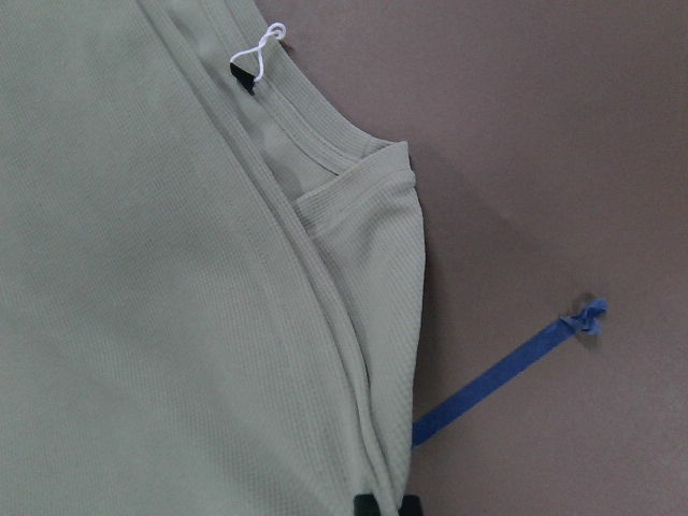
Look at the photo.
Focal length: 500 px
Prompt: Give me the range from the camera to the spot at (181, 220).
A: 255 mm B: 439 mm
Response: A: 255 mm

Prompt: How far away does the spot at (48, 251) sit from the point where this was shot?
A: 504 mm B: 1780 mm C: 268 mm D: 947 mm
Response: C: 268 mm

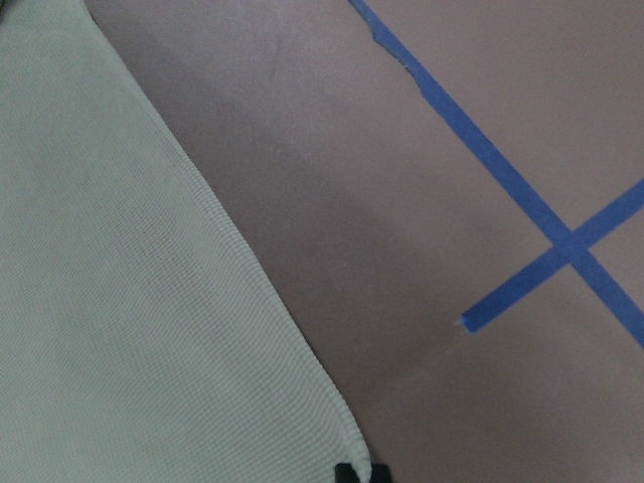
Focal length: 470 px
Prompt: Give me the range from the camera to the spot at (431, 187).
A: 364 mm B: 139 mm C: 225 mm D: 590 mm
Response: C: 225 mm

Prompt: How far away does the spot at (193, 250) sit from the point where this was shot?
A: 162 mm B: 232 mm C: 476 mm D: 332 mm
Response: B: 232 mm

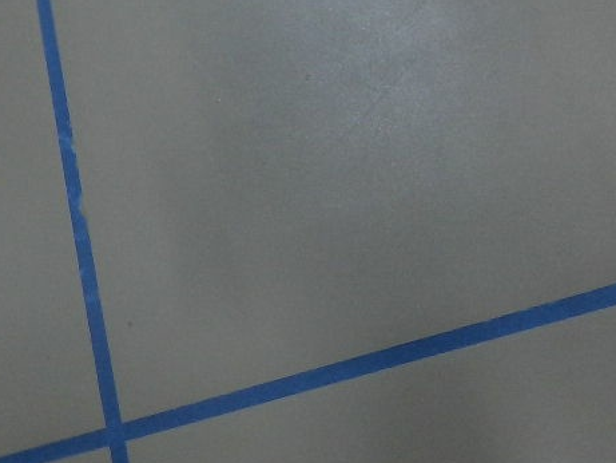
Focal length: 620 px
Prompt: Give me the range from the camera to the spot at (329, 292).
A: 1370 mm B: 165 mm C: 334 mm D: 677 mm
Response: C: 334 mm

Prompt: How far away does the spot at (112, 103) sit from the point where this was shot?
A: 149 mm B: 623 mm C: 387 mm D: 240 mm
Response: C: 387 mm

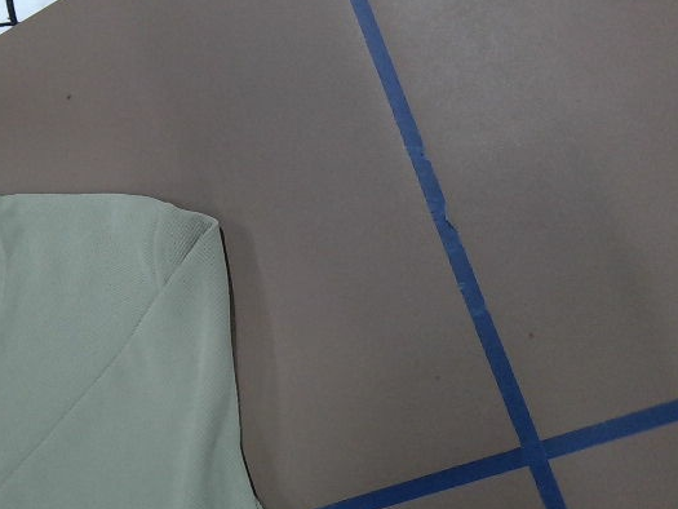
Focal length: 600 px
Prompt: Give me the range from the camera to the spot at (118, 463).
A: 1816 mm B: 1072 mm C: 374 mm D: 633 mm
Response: C: 374 mm

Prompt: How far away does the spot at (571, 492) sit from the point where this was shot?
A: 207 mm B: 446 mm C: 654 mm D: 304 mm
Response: D: 304 mm

